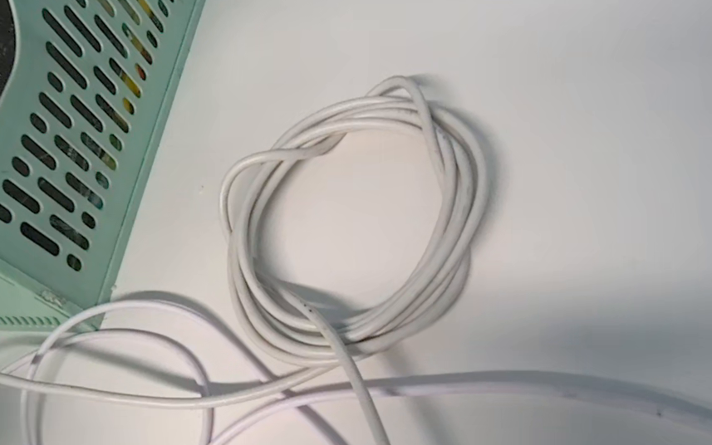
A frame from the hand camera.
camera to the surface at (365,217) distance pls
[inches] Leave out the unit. 10.5
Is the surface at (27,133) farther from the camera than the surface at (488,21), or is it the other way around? surface at (488,21)
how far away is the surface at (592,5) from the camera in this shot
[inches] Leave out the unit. 11.4
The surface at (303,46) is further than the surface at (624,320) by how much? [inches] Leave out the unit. 5.7
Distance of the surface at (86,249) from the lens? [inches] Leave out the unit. 11.5
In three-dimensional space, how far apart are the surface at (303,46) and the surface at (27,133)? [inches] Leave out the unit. 6.3
